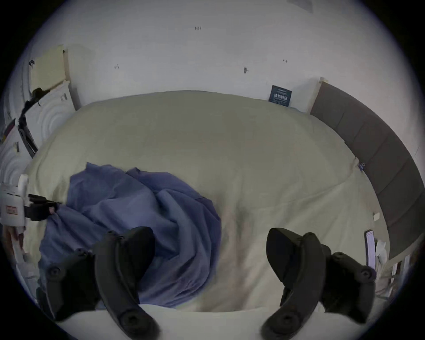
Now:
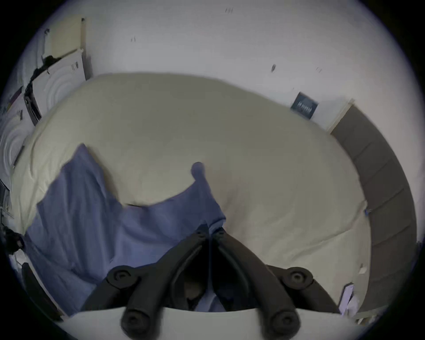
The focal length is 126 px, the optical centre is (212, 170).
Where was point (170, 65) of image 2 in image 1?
[152, 82]
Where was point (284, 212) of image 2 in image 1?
[292, 172]
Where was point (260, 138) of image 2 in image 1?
[249, 124]
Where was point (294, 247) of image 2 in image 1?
[314, 199]
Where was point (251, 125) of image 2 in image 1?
[238, 117]
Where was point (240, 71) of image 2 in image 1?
[217, 77]
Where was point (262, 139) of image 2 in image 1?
[252, 125]
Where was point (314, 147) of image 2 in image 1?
[298, 126]
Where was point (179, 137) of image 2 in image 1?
[179, 131]
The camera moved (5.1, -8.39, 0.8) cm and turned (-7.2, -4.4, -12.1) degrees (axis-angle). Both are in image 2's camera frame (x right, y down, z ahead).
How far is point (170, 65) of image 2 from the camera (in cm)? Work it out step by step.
Same point in image 1: (152, 82)
Lens distortion: too large to triangulate
Depth ≈ 62.8 cm
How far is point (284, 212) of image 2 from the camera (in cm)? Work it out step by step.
Same point in image 1: (292, 172)
Lens distortion: too large to triangulate
Depth ≈ 25.6 cm
